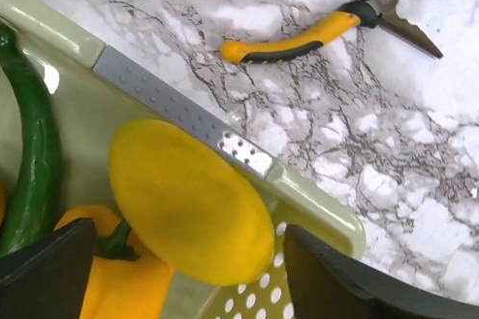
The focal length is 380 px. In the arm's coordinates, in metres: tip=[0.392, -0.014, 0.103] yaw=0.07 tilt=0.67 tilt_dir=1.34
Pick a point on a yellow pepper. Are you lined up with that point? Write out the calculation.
Yellow pepper: at (117, 299)
Going straight down, the gripper lands at: (182, 226)
Error right in the picture: about -0.029 m
Error up in the picture: about -0.036 m
Picture right, in the arm's axes = (cos(yaw), sin(yaw)) = (cos(0.07), sin(0.07)) = (0.998, 0.070)
Picture up, in the arm's axes = (-sin(yaw), cos(yaw)) = (-0.070, 0.998)
Move = error right * picture right + error up * picture up = -0.029 * (0.998, 0.070) + (-0.036) * (-0.070, 0.998) = (-0.026, -0.038) m
New position = tip + move = (0.392, -0.014) + (-0.026, -0.038) = (0.366, -0.052) m
Distance to move = sqrt((-0.026)^2 + (-0.038)^2) = 0.046 m
Lined up (within 0.02 m)? 0.046 >= 0.02, so no
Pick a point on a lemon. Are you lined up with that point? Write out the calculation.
Lemon: at (191, 201)
Going straight down, the gripper lands at: (182, 226)
Error right in the picture: about 0.004 m
Error up in the picture: about 0.012 m
Picture right, in the arm's axes = (cos(yaw), sin(yaw)) = (cos(0.07), sin(0.07)) = (0.998, 0.070)
Picture up, in the arm's axes = (-sin(yaw), cos(yaw)) = (-0.070, 0.998)
Move = error right * picture right + error up * picture up = 0.004 * (0.998, 0.070) + 0.012 * (-0.070, 0.998) = (0.003, 0.012) m
New position = tip + move = (0.392, -0.014) + (0.003, 0.012) = (0.395, -0.002) m
Distance to move = sqrt(0.003^2 + 0.012^2) = 0.012 m
Lined up (within 0.02 m)? 0.012 < 0.02, so yes
